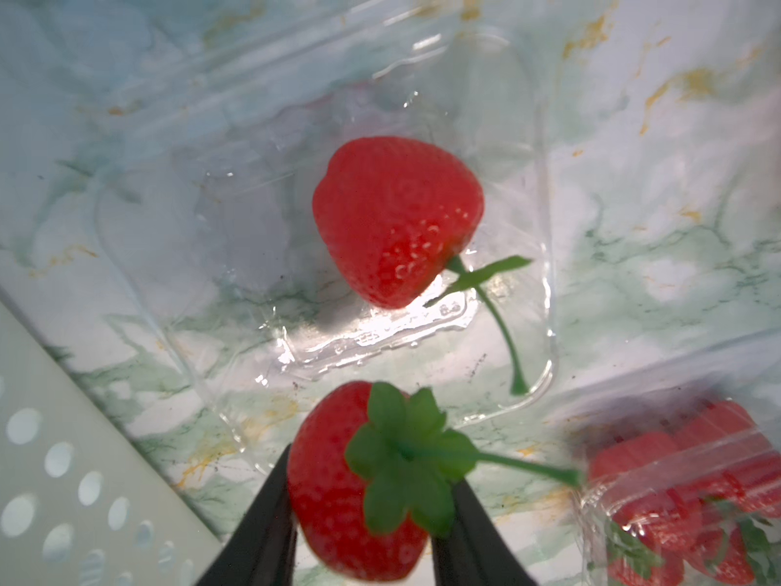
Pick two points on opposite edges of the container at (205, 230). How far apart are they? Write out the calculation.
True span ≈ 14.3 cm
Edges: (117, 274), (546, 185)
Span in pixels = √((546 - 117)² + (274 - 185)²) = 438 px
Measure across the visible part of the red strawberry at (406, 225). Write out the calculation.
True span ≈ 4.1 cm
Edges: (333, 155), (446, 263)
Span in pixels = √((446 - 333)² + (263 - 155)²) = 156 px
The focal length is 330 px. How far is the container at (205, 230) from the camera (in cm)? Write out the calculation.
Distance = focal length × true span / span in pixels = 330 × 14.3 / 438 = 10.8 cm
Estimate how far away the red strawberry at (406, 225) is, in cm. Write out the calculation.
Distance = focal length × true span / span in pixels = 330 × 4.1 / 156 = 8.7 cm
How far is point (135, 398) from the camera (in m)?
0.128
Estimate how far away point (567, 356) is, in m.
0.143
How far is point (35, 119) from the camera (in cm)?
8.8
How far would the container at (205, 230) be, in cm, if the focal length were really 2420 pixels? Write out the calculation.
Distance = focal length × true span / span in pixels = 2420 × 14.3 / 438 = 79.0 cm
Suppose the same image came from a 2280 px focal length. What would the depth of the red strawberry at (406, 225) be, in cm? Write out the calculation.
Distance = focal length × true span / span in pixels = 2280 × 4.1 / 156 = 59.9 cm
